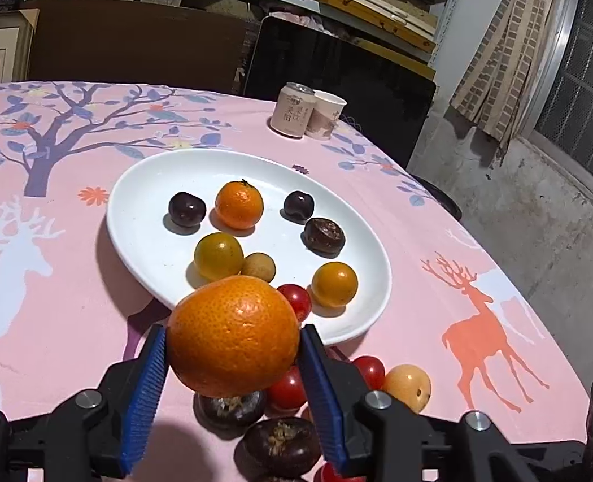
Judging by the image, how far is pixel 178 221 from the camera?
0.28 metres

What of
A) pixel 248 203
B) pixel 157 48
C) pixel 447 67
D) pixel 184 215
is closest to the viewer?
pixel 184 215

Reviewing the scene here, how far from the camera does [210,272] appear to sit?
0.24 m

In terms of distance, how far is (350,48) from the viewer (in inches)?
52.41

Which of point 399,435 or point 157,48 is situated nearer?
point 399,435

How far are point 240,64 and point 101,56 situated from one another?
55.8 cm

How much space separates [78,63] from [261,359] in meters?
1.36

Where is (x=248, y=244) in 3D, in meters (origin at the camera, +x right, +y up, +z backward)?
(-0.043, -0.003, -0.315)

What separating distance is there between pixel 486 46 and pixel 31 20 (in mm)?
1964

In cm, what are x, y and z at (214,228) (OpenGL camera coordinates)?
(-7.5, 1.2, -31.3)

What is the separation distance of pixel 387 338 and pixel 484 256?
12.09 inches

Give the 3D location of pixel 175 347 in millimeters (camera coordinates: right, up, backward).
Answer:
(-37, -33, -100)

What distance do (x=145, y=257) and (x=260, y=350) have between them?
17.8 centimetres

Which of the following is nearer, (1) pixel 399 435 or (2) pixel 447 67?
(1) pixel 399 435

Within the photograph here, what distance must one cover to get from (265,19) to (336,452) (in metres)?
1.39

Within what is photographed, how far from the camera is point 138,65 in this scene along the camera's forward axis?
1.10 metres

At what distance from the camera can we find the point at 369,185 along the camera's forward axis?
0.56 m

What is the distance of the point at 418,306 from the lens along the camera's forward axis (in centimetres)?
35.3

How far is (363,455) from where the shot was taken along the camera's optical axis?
2.53 inches

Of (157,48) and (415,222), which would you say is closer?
(415,222)

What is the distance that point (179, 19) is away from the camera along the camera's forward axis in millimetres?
1076

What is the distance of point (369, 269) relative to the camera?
0.33 metres

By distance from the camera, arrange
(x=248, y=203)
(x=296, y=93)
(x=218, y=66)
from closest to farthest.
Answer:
(x=248, y=203) → (x=296, y=93) → (x=218, y=66)
